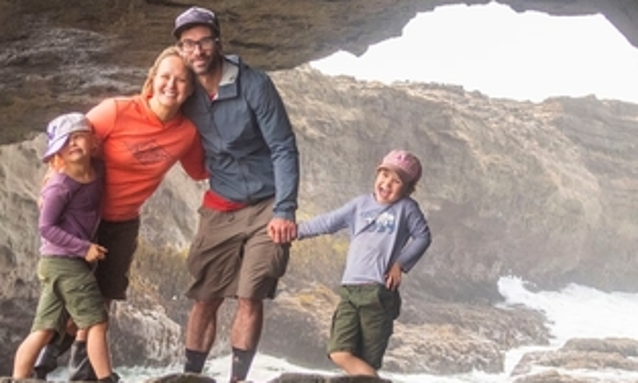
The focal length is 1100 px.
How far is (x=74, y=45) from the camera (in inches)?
393

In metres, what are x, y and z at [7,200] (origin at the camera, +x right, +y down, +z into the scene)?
(-3.60, 0.11, 13.00)

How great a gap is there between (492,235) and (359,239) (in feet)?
67.2

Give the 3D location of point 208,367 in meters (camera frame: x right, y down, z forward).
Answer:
(-1.52, 2.44, 15.25)

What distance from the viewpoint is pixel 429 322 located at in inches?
827

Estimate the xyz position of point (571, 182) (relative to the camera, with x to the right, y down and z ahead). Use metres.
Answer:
(6.38, -0.24, 27.46)

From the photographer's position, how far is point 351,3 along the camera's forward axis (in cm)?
955

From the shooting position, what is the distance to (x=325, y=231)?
5737 mm

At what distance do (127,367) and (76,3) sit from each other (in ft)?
18.8

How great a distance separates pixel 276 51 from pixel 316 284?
956 cm

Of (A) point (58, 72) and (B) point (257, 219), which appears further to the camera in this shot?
(A) point (58, 72)

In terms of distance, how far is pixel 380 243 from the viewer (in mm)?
5599

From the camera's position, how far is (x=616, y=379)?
17.7m

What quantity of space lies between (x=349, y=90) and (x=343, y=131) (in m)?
1.10

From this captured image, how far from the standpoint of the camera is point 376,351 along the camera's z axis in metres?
5.60

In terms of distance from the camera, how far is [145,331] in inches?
537

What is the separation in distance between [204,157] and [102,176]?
520 mm

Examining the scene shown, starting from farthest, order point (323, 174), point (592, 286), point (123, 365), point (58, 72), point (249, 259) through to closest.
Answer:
point (592, 286) → point (323, 174) → point (123, 365) → point (58, 72) → point (249, 259)

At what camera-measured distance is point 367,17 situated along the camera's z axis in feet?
32.8

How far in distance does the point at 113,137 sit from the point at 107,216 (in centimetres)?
43

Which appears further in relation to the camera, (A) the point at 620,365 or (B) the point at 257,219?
(A) the point at 620,365

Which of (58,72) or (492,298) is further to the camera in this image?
(492,298)

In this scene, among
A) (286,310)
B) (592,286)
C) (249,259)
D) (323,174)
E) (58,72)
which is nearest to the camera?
(249,259)
